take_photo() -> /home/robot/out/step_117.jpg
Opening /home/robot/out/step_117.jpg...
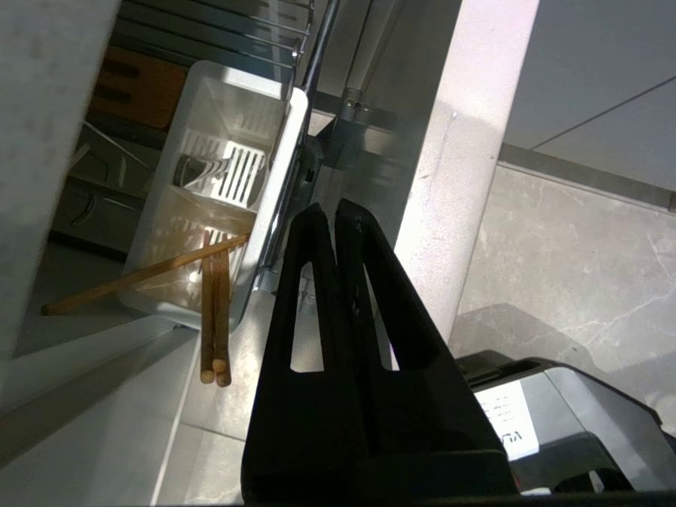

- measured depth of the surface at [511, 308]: 92.2 centimeters
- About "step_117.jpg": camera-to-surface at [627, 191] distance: 95.2 centimeters
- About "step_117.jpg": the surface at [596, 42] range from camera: 50.8 centimeters
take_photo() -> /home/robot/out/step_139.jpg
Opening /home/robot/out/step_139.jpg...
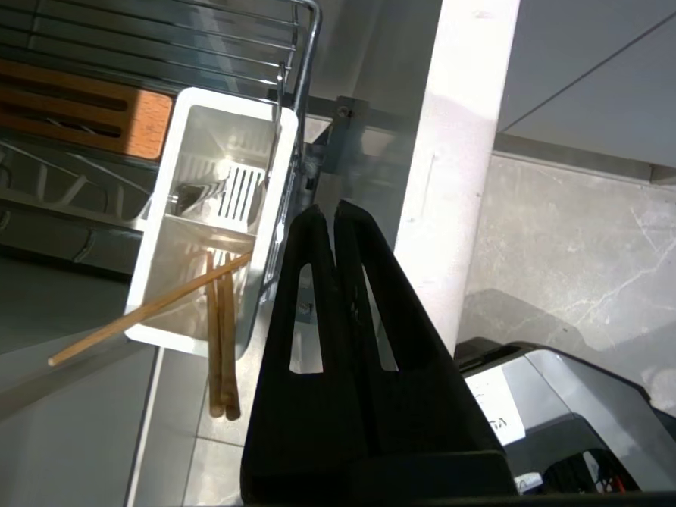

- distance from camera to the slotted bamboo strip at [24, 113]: 31.4 centimeters
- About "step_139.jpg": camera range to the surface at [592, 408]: 66.1 centimeters
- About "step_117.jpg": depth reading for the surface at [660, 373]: 94.6 centimeters
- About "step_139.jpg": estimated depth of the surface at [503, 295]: 91.2 centimeters
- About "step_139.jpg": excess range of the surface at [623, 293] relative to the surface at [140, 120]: 61.5 centimeters
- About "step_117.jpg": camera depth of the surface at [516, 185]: 92.2 centimeters
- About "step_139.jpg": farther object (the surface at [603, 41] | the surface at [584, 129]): the surface at [584, 129]
